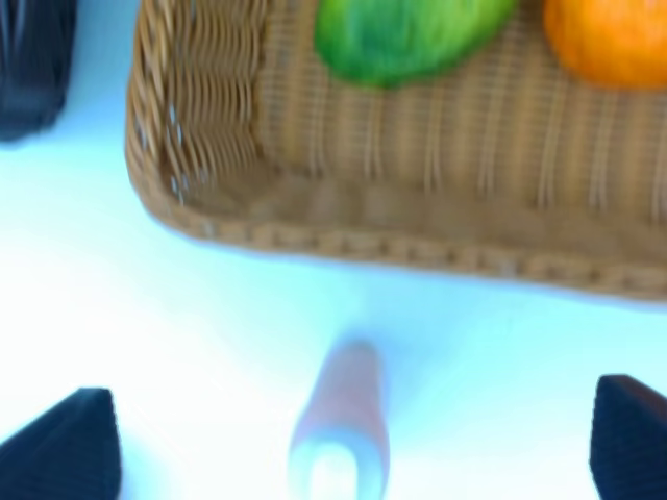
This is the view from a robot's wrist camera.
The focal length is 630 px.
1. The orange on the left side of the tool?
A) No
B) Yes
A
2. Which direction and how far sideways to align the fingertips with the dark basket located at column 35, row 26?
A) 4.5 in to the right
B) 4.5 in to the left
B
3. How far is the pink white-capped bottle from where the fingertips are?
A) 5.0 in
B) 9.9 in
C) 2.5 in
C
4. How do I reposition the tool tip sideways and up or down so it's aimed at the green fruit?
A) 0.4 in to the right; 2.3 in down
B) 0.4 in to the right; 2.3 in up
B
